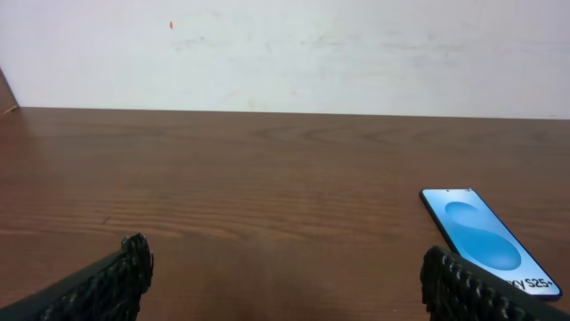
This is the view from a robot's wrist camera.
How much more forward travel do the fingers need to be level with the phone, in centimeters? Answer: 17.5
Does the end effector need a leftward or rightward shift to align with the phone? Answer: right
